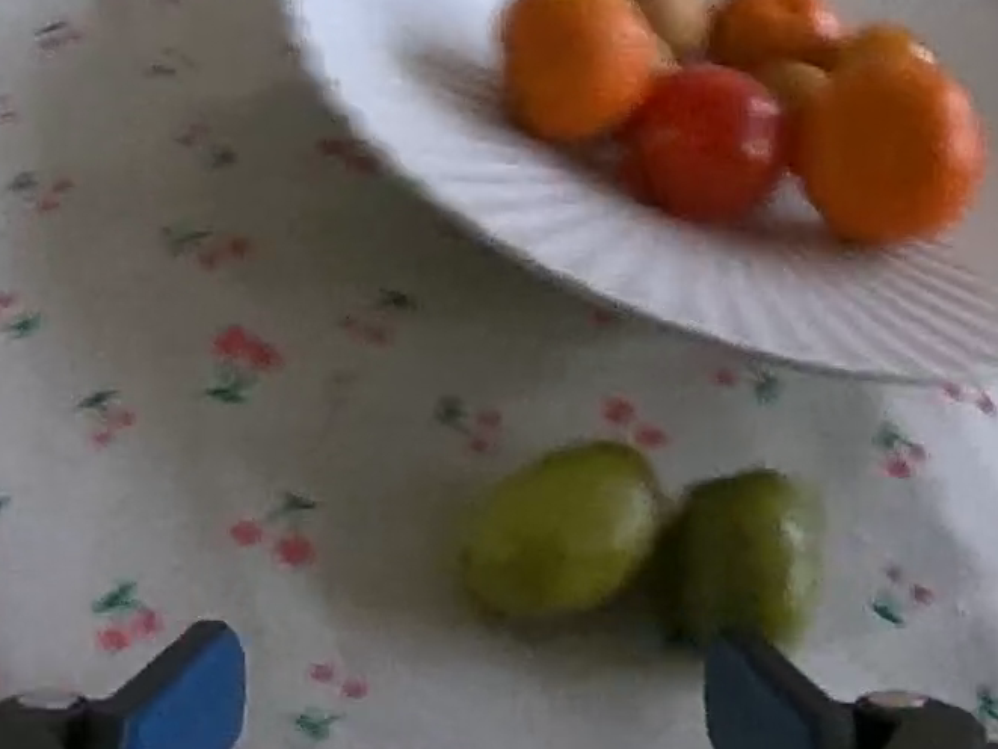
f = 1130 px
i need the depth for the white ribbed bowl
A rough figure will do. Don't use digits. twenty-two centimetres
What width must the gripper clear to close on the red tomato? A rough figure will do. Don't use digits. three centimetres
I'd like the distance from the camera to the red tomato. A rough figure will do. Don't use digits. twenty-three centimetres
